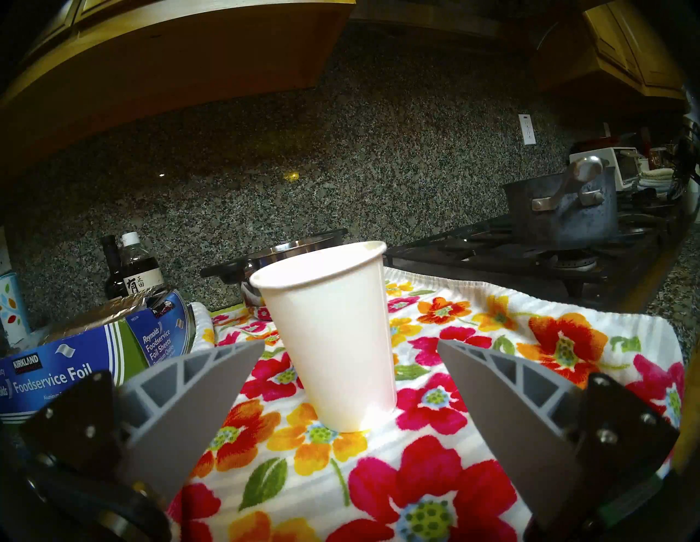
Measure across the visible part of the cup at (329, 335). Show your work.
Physical size ≈ 12.6 cm
Endpoints: (316, 250), (345, 432)
Size in pixels = √((345 − 316)² + (432 − 250)²) = 184 px
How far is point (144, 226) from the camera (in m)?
0.515
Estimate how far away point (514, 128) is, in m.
0.836
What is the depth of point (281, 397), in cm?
21.3
